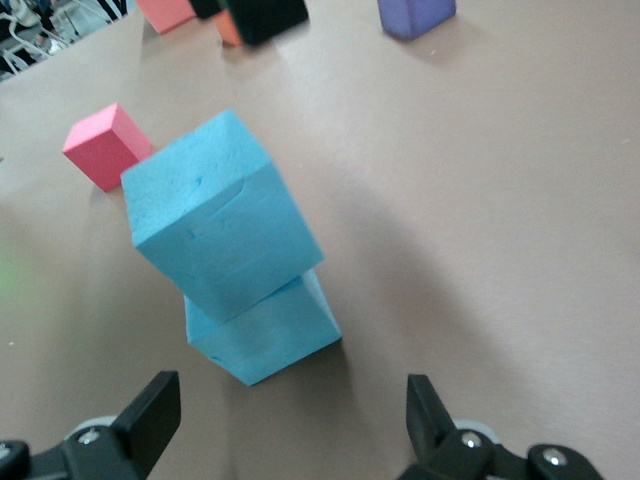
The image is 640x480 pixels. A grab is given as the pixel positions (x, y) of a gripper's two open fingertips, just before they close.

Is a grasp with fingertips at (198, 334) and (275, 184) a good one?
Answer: No

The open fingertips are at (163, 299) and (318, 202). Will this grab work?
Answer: Yes

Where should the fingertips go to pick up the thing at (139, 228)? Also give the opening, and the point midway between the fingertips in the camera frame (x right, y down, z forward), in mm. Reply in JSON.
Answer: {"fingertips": [[148, 286], [306, 171]], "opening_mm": 84, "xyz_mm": [-41, -6, 169]}

